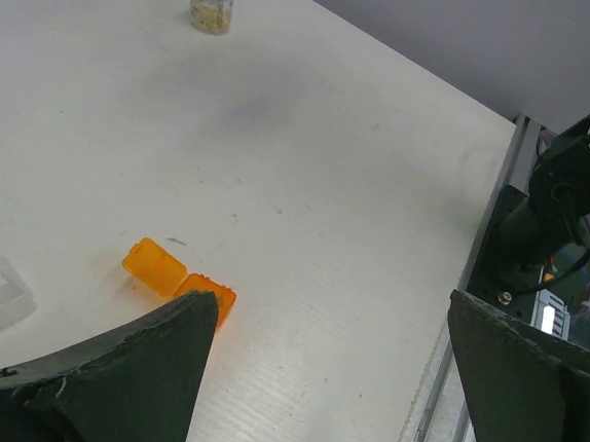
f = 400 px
Q: Wider than 5 cm? I mean the orange box at 149,262.
A: Nope
Q: So how long's the orange box at 149,262?
A: 3.9 cm
Q: Please tell me the depth of the orange box at 149,262 as seen from the camera.
A: 27.9 cm
